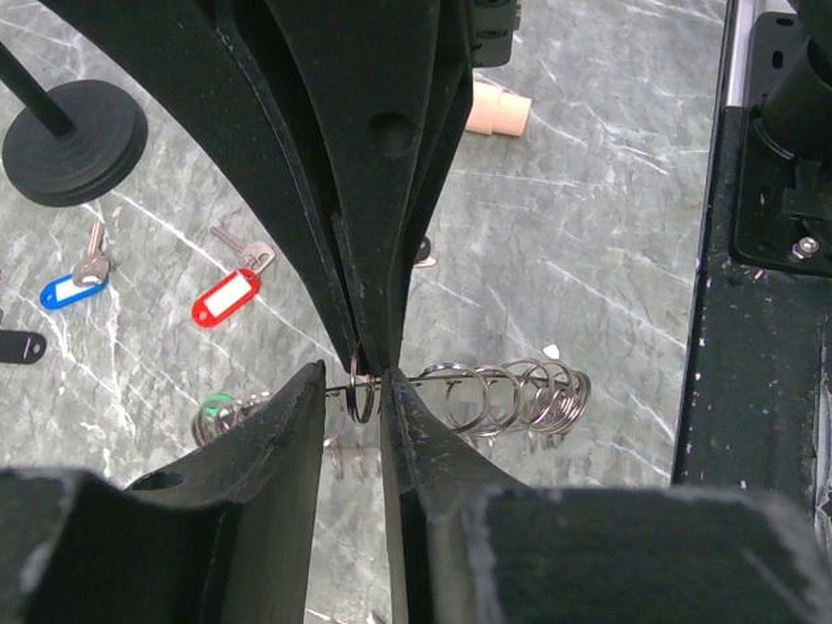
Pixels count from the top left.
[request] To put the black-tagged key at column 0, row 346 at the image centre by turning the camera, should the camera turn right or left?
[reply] left
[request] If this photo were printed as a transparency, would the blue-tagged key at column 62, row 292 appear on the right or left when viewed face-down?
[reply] right
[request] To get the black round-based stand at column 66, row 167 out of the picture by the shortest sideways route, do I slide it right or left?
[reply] left
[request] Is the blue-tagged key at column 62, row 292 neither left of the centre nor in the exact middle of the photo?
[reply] no
